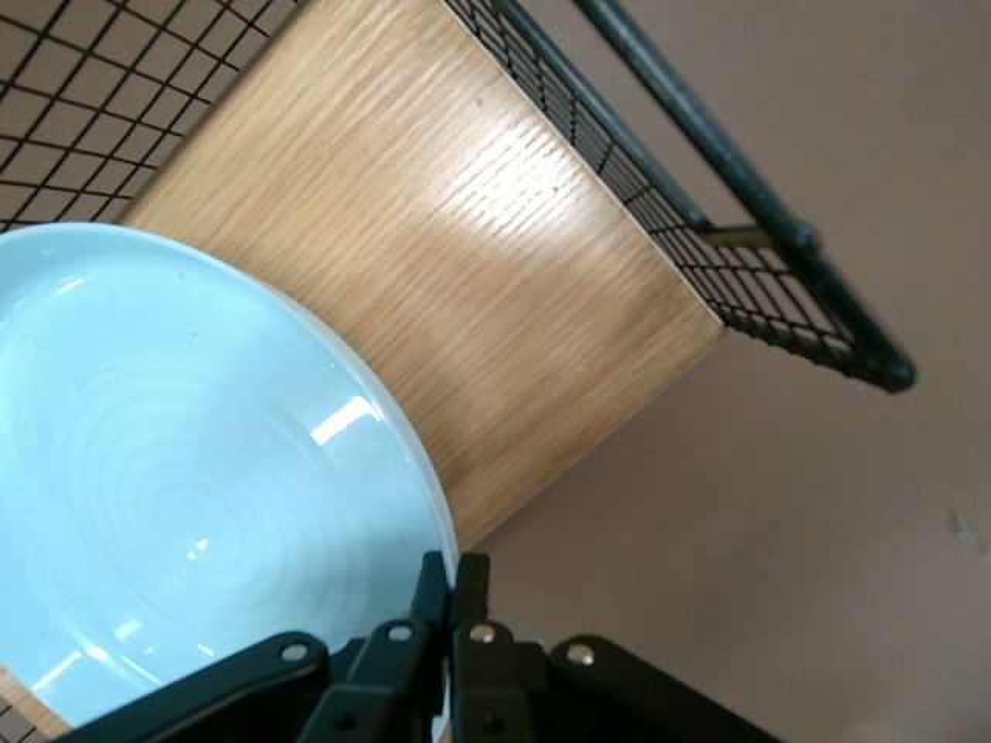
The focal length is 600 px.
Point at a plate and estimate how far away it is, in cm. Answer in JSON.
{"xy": [219, 486], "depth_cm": 17.6}
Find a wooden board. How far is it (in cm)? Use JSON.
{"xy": [377, 174], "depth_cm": 16.5}
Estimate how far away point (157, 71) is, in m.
0.325
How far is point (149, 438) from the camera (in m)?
0.175
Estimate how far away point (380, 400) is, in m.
0.137
